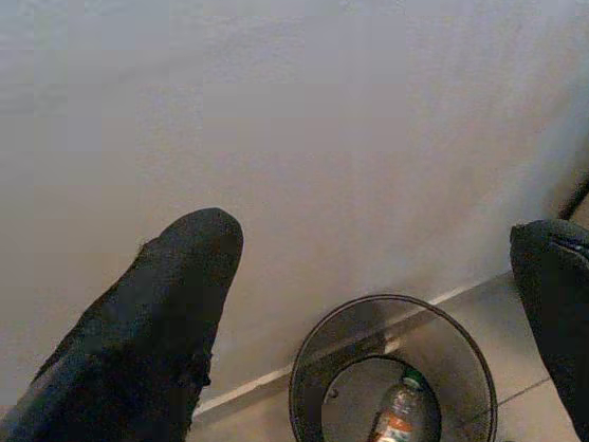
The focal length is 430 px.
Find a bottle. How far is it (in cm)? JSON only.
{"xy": [400, 407], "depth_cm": 72.5}
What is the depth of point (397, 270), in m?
0.580
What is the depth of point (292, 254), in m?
0.432
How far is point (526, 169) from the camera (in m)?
0.518
